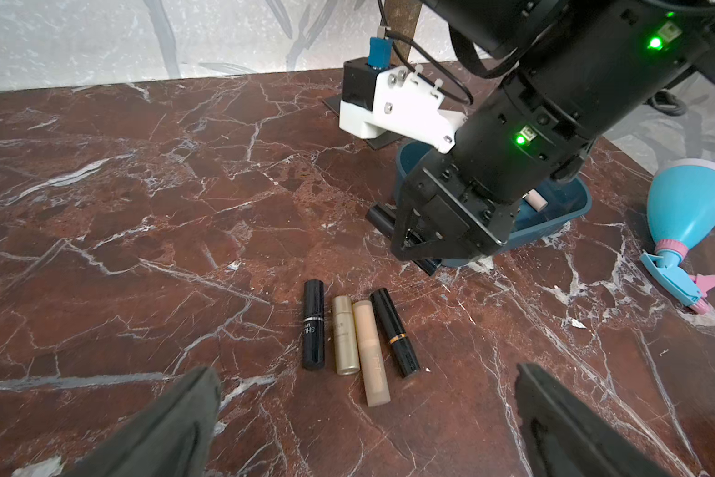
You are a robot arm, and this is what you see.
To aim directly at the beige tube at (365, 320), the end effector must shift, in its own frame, down.
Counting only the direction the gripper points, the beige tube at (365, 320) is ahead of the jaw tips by 6.0in.
